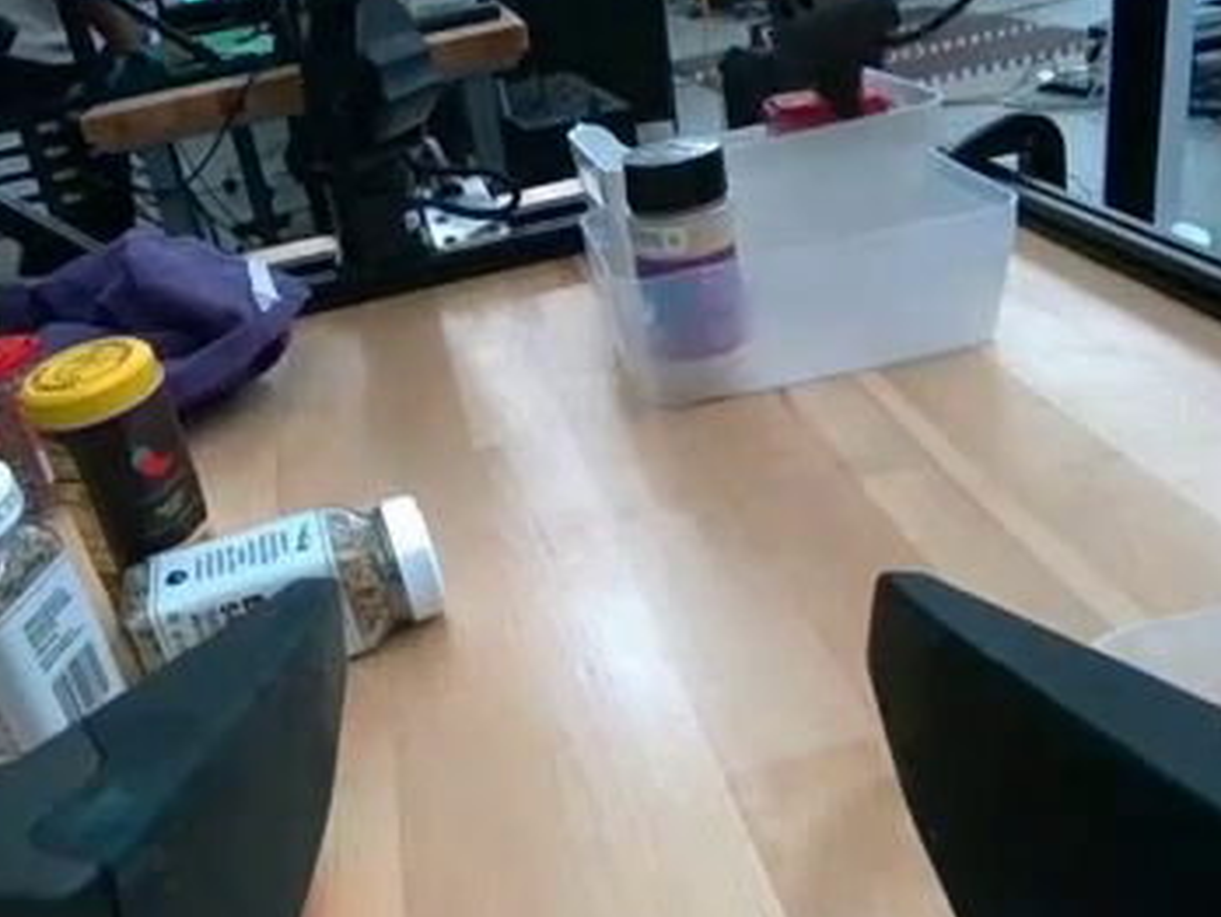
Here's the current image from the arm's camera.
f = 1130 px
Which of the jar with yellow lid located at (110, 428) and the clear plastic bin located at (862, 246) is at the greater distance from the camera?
The more distant is the clear plastic bin.

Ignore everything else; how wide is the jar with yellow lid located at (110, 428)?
Around 48 millimeters across.

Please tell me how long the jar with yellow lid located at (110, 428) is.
It's about 81 millimeters long.

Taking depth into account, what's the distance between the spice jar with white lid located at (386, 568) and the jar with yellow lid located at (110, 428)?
111 millimeters or so.

